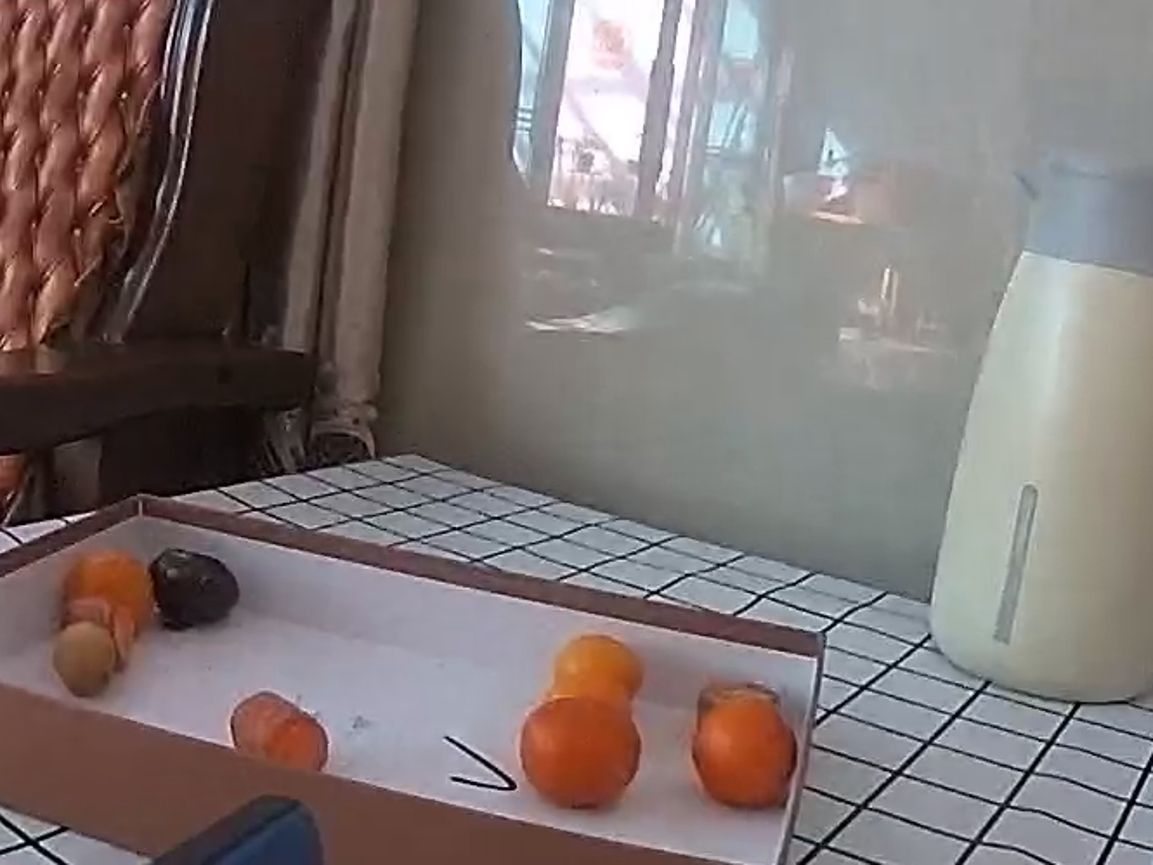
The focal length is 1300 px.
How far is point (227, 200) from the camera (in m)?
0.86
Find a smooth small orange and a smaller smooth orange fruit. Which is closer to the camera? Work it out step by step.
Smooth small orange: pixel (578, 749), depth ≈ 44.6 cm
Smaller smooth orange fruit: pixel (597, 663), depth ≈ 52.5 cm
Compare the depths: 44.6 < 52.5
Closer to the camera: smooth small orange
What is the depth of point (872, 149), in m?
0.79
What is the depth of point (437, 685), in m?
0.53
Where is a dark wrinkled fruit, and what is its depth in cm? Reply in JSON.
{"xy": [191, 585], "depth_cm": 53.3}
